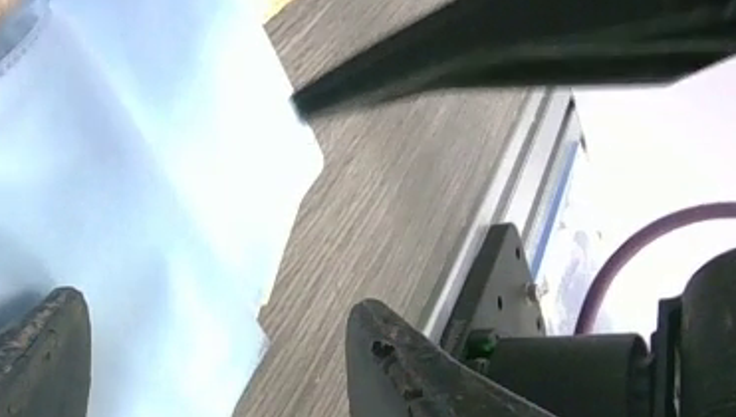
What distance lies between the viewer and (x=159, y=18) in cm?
18.5

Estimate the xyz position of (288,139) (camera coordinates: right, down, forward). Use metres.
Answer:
(-0.023, -0.019, 0.241)

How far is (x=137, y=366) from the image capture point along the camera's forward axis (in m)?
0.166

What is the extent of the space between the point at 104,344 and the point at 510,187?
0.316 metres

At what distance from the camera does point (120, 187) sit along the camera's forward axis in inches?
6.49

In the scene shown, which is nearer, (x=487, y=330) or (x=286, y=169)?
(x=286, y=169)

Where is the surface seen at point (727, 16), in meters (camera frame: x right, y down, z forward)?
(0.049, -0.027, 0.129)

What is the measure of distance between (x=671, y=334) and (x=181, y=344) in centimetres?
19.7

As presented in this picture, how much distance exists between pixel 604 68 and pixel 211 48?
91 millimetres

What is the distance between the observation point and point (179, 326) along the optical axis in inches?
7.04

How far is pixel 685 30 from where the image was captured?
134 millimetres

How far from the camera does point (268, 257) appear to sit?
0.224 meters

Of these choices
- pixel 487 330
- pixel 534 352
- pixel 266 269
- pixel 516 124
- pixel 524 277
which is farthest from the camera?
pixel 516 124

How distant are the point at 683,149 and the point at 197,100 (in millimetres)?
466

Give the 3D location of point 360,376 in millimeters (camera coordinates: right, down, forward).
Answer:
(-2, 25, 128)

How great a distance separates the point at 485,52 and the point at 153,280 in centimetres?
7.9

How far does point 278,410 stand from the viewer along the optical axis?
22.9 cm

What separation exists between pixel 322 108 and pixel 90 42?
4.7 centimetres

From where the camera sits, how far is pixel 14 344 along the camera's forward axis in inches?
4.33

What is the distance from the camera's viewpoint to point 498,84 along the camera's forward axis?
0.174 metres

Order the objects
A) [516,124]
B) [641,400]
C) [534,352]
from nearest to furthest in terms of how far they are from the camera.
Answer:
[641,400] < [534,352] < [516,124]

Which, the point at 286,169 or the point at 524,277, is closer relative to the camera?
the point at 286,169
